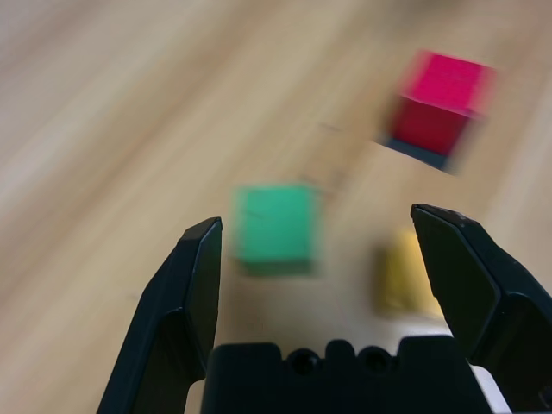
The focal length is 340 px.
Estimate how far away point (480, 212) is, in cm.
19.8
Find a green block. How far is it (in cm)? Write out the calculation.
Pixel: (277, 215)
Opposite edges: (277, 185), (277, 272)
Apparent span = 272 - 185 = 87 px
Real span: about 4.5 cm
Depth = focal length * real span / apparent span = 340 * 4.5 / 87 = 17.6 cm
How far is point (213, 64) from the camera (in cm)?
28.4
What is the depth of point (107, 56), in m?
0.309
